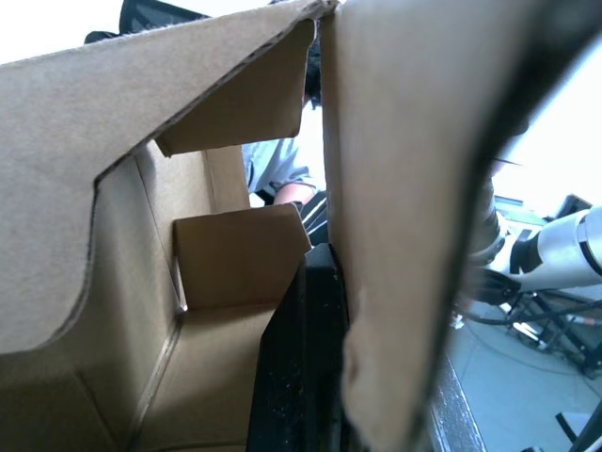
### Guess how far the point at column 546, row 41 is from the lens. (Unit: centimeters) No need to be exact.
7 cm.

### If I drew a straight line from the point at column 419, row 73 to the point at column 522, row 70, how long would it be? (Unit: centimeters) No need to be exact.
3 cm.

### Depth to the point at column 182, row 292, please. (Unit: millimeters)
160 mm.

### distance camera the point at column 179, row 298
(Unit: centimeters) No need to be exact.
16 cm.

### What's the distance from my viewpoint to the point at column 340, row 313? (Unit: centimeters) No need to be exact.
7 cm.

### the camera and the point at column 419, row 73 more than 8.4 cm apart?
No.

